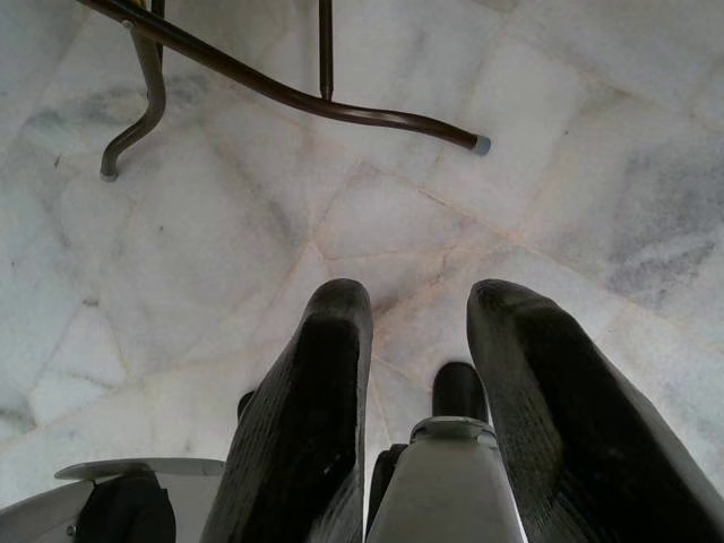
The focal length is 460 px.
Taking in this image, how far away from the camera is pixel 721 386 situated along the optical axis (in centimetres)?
56.4

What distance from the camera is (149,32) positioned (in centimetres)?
43.5

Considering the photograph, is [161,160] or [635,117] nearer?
[635,117]

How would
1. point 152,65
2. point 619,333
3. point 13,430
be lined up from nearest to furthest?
1. point 152,65
2. point 619,333
3. point 13,430

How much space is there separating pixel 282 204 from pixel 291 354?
0.678m

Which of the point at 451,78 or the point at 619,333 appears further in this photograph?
the point at 451,78

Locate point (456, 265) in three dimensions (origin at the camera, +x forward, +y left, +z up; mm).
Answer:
(653, -134, 4)

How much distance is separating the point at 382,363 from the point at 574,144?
41.4cm

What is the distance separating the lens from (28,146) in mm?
880

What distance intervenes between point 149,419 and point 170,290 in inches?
8.21

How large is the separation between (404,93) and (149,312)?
1.792 ft

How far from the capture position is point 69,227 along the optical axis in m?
0.826

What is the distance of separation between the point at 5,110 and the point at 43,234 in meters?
0.290

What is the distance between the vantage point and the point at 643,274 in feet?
1.967

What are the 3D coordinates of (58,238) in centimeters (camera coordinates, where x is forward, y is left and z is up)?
(82.9, 55.5, 5.5)

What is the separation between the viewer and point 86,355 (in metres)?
0.777

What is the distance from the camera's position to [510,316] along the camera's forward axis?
3.04 inches

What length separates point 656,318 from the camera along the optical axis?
58.9cm

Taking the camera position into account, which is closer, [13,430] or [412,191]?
[412,191]

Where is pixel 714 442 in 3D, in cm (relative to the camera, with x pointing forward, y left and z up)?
(55.8, -43.1, -21.4)

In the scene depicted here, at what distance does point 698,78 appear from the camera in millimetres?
624

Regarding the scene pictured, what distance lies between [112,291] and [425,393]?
555 millimetres

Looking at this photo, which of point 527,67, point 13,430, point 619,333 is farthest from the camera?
point 13,430
